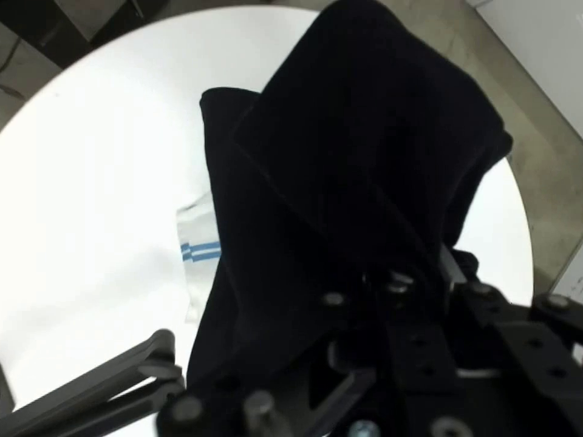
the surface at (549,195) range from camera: 153.6 centimeters
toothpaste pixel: toothpaste not visible
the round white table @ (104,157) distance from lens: 59.3 centimeters
